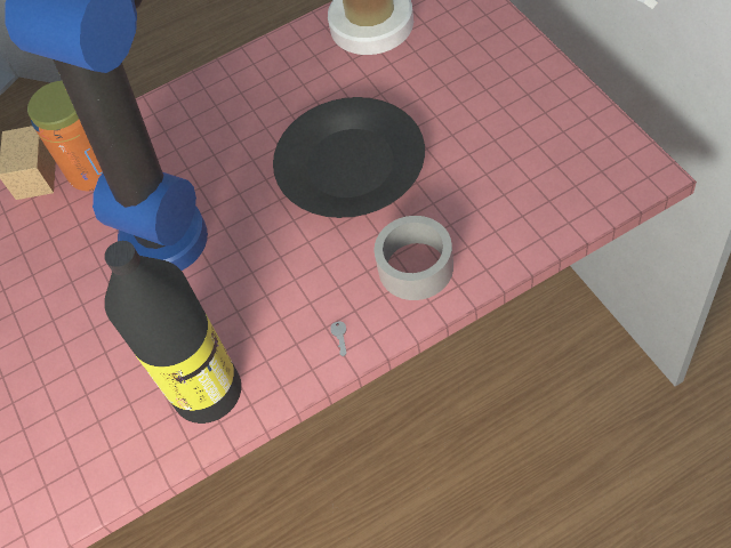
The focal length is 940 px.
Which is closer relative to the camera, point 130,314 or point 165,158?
point 130,314

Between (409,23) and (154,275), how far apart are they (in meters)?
0.68

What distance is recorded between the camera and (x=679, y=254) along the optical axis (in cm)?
157.9

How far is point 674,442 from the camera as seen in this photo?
71.04 inches

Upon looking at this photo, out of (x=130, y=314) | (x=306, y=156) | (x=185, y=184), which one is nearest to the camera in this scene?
(x=130, y=314)

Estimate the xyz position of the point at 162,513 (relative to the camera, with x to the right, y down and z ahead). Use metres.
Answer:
(-0.399, 0.471, 1.861)

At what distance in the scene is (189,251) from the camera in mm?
1246

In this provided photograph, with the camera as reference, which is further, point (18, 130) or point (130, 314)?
point (18, 130)

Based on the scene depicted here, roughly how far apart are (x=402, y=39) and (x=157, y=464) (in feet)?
2.38

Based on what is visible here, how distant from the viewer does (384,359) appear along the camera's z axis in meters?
1.16

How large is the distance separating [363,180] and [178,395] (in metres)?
0.41

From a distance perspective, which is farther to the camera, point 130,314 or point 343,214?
point 343,214

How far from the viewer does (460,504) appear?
1.79m

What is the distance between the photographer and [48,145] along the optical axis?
127.8 centimetres

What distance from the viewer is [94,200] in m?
1.20

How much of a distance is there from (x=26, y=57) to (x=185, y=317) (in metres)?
1.77

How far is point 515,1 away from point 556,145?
46.4 cm

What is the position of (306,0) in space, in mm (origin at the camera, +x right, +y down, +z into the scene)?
(-161, -751, 2589)

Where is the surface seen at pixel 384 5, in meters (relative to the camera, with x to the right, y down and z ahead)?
(0.028, -0.398, 1.396)

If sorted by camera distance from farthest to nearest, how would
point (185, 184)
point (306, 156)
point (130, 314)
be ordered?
point (306, 156), point (185, 184), point (130, 314)

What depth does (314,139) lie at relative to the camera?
1350 millimetres

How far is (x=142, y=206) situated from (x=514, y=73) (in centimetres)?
57.6

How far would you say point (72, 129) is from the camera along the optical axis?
1252mm
